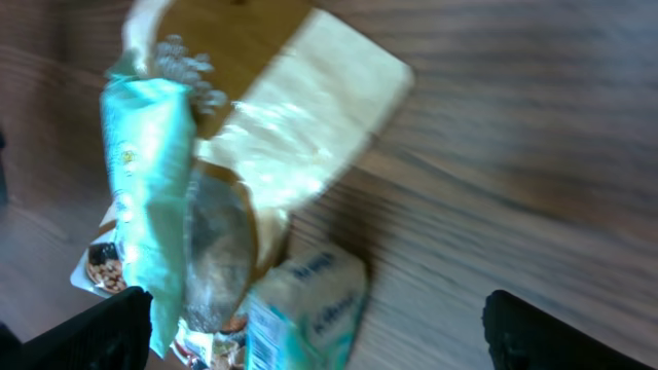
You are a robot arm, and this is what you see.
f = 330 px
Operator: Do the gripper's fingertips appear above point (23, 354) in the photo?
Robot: Yes.
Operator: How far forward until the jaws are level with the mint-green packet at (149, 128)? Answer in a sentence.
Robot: The along-axis distance from the fingertips to the mint-green packet at (149, 128) works out to 39 mm.
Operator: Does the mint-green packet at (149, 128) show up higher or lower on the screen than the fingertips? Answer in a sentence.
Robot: The mint-green packet at (149, 128) is higher in the image.
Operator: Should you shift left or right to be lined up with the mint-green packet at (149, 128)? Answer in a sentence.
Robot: Horizontally, the mint-green packet at (149, 128) is offset from the gripper to the left.
